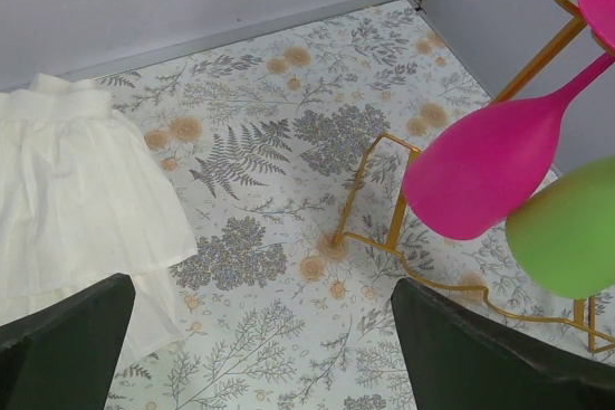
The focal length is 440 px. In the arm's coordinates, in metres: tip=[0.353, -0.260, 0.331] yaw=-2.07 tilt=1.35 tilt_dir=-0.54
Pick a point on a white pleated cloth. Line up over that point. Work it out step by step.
White pleated cloth: pixel (44, 198)
Where the gripper would land: (200, 393)
Error right in the picture: about -0.168 m
Error up in the picture: about 0.169 m
Picture right, in the arm's axes = (cos(yaw), sin(yaw)) = (cos(-2.07), sin(-2.07)) = (-0.479, -0.878)
Picture up, in the arm's axes = (-sin(yaw), cos(yaw)) = (0.878, -0.479)
Move = error right * picture right + error up * picture up = -0.168 * (-0.479, -0.878) + 0.169 * (0.878, -0.479) = (0.229, 0.067) m
Target = tip + move = (0.353, -0.260) + (0.229, 0.067) = (0.582, -0.193) m
Length of the move = sqrt(0.229^2 + 0.067^2) = 0.239 m
Lined up before the move (within 0.02 m)? 0.239 >= 0.02, so no
